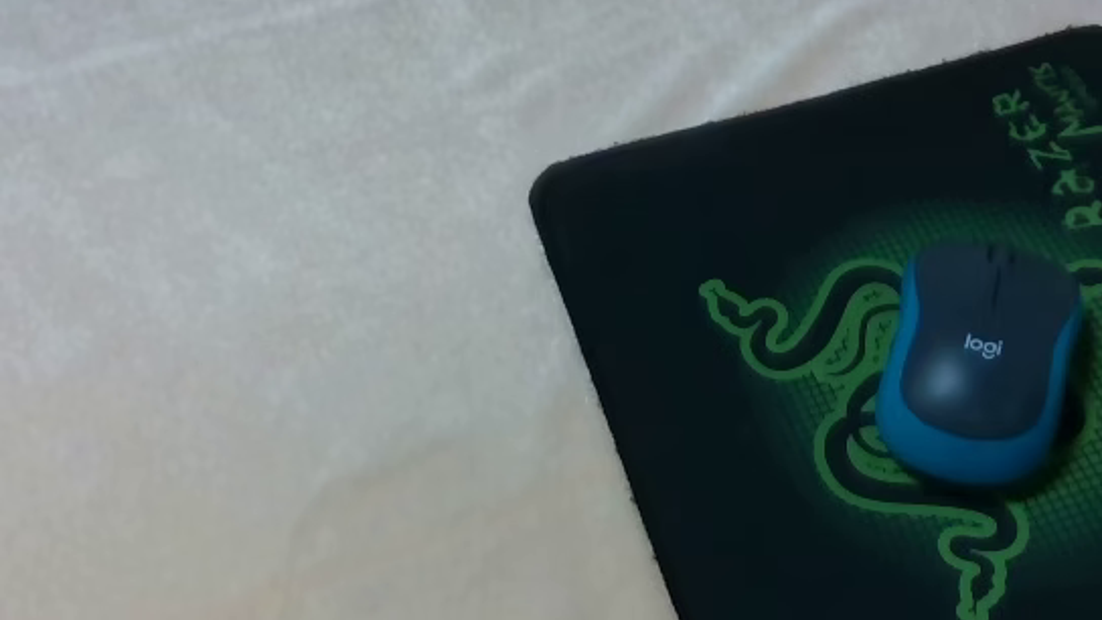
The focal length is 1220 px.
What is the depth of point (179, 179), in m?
0.465
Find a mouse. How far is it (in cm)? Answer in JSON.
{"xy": [979, 361], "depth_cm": 36.9}
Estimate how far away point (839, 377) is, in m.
0.409
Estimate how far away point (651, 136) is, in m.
0.470
